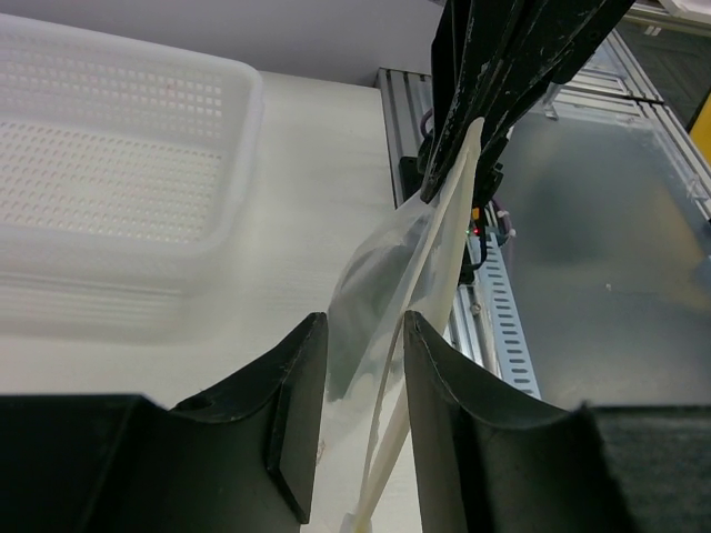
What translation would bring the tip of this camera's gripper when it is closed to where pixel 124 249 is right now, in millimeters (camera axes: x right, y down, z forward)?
(-180, -33, 177)

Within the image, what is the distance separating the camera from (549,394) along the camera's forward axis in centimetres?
45.2

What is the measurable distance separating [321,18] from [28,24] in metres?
0.358

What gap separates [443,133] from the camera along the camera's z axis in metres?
0.146

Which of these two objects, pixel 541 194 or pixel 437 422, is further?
pixel 541 194

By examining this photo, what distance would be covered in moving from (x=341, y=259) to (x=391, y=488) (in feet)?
0.781

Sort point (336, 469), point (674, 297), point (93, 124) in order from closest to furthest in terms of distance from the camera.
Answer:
point (336, 469)
point (93, 124)
point (674, 297)

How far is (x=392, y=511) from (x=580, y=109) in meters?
0.741

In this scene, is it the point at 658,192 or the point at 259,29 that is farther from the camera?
the point at 658,192

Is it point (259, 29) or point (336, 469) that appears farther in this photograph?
point (259, 29)

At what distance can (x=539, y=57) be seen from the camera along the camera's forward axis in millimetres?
132

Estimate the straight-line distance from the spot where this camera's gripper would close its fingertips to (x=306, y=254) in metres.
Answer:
0.343

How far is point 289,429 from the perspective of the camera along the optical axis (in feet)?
0.259

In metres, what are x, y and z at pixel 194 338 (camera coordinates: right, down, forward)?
(-0.156, 0.067, 0.407)

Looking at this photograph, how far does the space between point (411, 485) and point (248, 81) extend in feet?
1.432

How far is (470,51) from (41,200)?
19.04 inches

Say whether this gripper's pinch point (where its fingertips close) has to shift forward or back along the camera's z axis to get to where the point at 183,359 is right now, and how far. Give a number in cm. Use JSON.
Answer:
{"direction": "forward", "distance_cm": 24.5}

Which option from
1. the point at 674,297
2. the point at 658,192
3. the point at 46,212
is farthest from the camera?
the point at 658,192

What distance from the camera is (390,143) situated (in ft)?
2.020

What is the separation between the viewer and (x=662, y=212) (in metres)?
0.663

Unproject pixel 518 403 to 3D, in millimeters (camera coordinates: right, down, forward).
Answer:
(26, 23, 72)

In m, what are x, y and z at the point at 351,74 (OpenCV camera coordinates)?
(-0.016, -0.314, 0.706)

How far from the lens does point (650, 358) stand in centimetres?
50.7

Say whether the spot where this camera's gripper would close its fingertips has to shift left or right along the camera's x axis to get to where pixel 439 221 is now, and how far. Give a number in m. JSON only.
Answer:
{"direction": "right", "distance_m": 0.026}

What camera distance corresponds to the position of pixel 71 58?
1.512 feet

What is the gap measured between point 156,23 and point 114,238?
450 mm

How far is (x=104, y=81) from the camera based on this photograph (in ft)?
1.570
